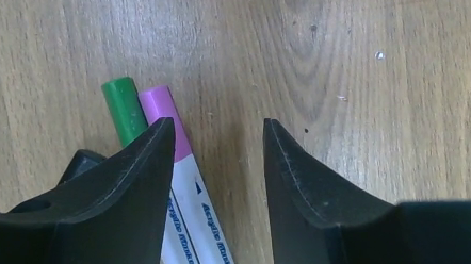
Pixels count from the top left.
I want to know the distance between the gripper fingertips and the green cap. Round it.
2 in
